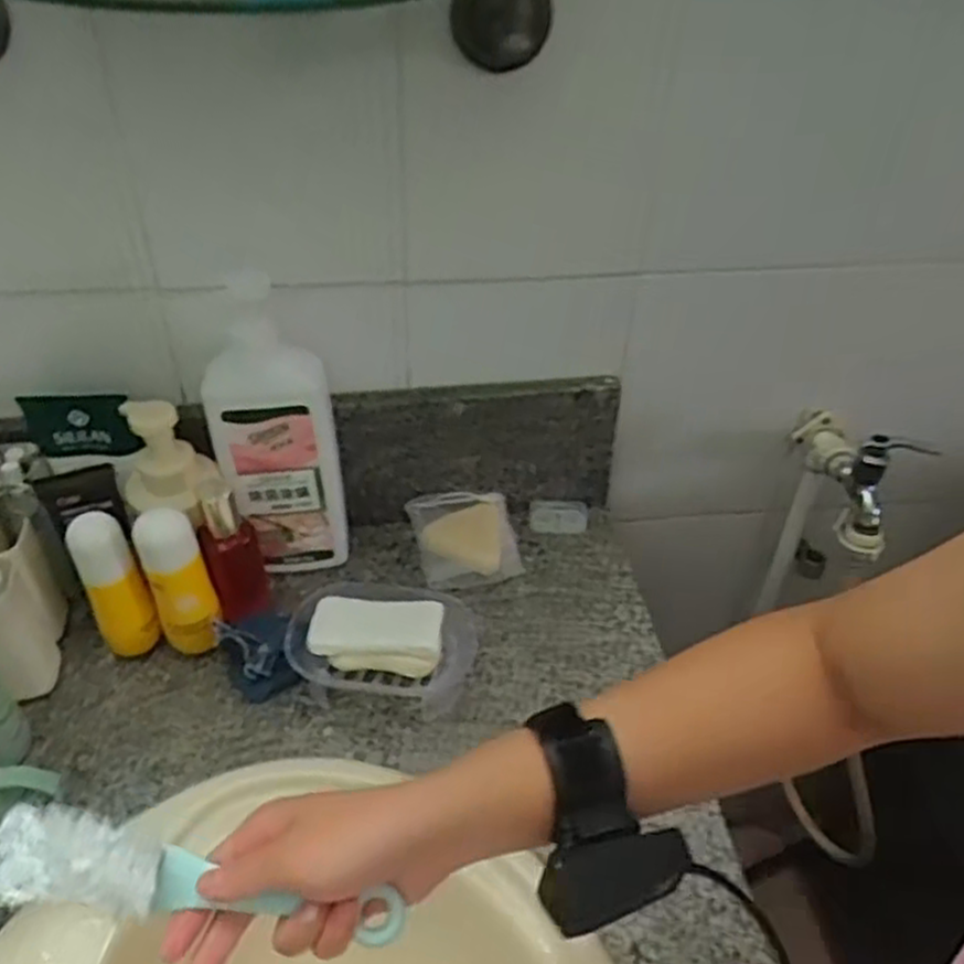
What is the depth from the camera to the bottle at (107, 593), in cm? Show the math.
Edges: (85, 512), (141, 655)
True size across the line of sight ≈ 12.6 cm
Size in the image = √((141 − 85)² + (655 − 512)²) = 154 px
Focal length ≈ 840 px
Distance = focal length × true size ÷ size in the image = 840 × 12.6 ÷ 154 = 68.7 cm
